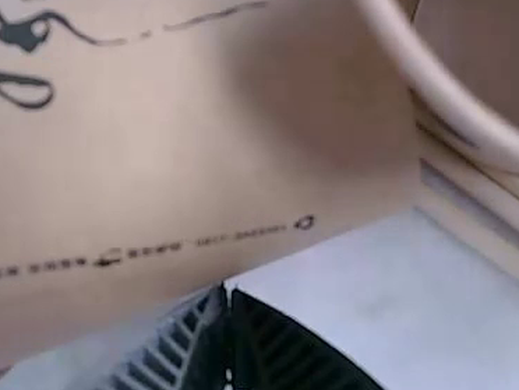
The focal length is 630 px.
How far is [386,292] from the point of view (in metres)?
0.137

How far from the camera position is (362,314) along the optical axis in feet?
0.452

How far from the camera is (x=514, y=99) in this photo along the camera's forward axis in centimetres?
13.3

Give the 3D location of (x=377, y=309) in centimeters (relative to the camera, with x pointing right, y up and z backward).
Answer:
(2.5, -2.5, -13.7)

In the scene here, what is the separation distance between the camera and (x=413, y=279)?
137 mm

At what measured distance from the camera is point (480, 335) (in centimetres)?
13.6

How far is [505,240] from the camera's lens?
0.133m

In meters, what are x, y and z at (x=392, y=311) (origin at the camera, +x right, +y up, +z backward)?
(0.029, -0.025, -0.137)

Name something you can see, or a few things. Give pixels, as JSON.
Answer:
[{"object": "brown paper cup", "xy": [98, 136]}]

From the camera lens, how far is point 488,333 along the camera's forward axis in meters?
0.136

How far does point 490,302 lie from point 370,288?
0.025m

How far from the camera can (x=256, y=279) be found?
145 mm
